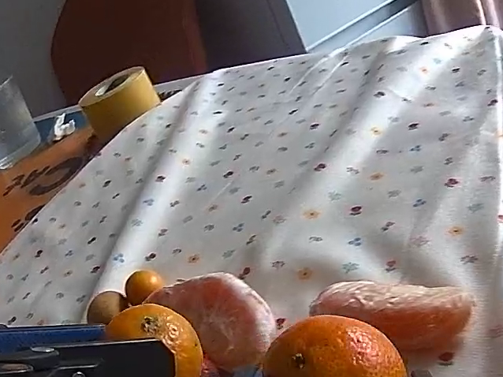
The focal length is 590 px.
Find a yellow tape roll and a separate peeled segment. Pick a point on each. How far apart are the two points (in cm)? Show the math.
Yellow tape roll: at (121, 98), depth: about 56.1 cm
Separate peeled segment: at (415, 315), depth: about 23.5 cm
Difference across the image: about 30.7 cm
Depth difference = 56.1 - 23.5 = 32.6 cm
Straight-line distance = sqrt(difference across the image^2 + depth difference^2) = sqrt(30.7^2 + 32.6^2) = 44.8 cm
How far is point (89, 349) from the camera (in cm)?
16.0
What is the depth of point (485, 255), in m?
0.275
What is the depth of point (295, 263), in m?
0.314
